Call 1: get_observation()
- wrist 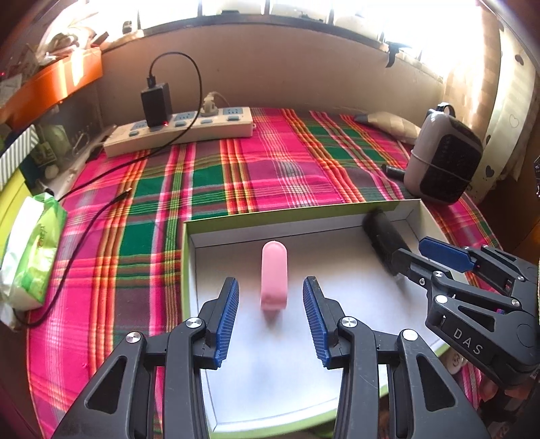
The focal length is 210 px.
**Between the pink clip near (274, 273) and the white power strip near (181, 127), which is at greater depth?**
The white power strip.

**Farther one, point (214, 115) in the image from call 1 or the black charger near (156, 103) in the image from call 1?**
Point (214, 115) in the image from call 1.

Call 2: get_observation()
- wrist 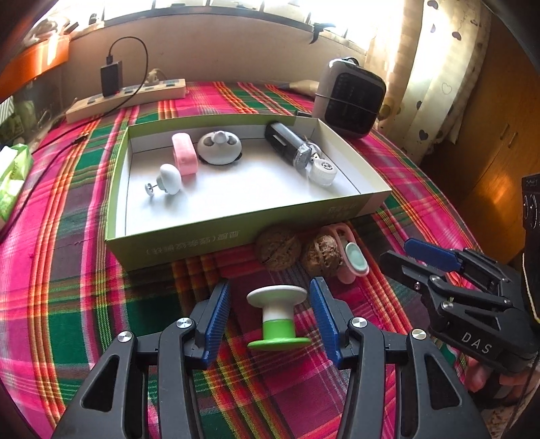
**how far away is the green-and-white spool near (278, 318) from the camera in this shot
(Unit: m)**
0.099m.

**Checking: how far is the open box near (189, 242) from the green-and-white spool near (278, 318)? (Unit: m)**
0.067m.

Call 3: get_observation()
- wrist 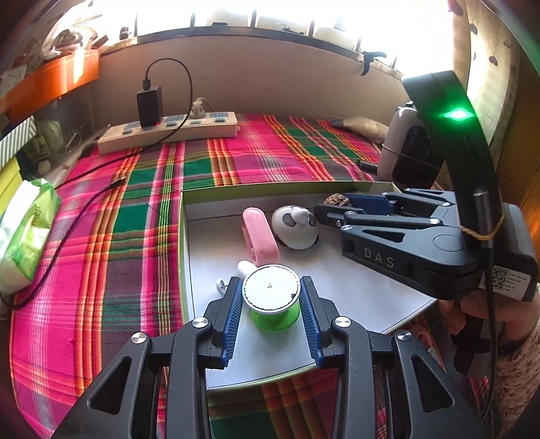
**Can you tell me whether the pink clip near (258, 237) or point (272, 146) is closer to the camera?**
The pink clip near (258, 237).

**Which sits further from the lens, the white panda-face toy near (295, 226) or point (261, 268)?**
The white panda-face toy near (295, 226).

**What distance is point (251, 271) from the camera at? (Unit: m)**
0.131m.

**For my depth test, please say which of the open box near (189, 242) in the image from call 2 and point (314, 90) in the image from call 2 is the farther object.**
Point (314, 90) in the image from call 2.

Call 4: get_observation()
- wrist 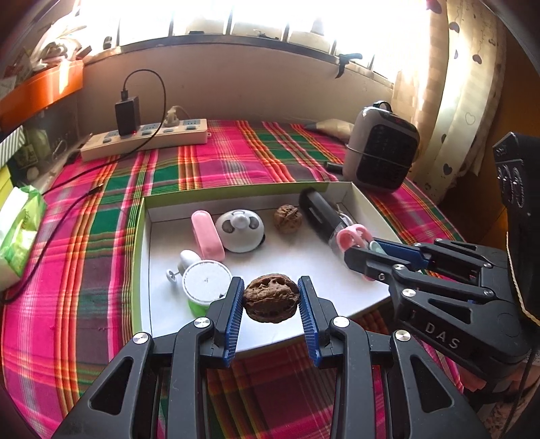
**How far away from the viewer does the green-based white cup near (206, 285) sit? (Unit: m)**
0.126m.

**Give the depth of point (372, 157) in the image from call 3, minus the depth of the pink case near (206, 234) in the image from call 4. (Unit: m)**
0.201m.

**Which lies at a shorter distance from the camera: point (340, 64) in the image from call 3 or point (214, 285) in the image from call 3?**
Point (214, 285) in the image from call 3.

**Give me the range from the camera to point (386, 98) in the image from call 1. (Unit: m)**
0.404m.

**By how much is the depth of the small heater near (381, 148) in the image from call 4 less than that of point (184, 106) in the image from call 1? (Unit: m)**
0.118m.

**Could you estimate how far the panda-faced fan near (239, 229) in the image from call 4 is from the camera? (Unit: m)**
0.183m.

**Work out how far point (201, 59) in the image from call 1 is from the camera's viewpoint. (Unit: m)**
0.307m.

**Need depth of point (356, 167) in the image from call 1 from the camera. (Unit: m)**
0.275m.

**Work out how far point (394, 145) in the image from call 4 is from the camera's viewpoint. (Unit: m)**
0.251m.

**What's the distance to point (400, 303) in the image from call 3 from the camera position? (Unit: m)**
0.154m.

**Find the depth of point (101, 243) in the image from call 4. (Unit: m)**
0.163m.

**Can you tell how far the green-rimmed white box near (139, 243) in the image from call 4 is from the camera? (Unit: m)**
0.140m.

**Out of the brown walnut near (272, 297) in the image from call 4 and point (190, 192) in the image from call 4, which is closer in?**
The brown walnut near (272, 297) in the image from call 4.

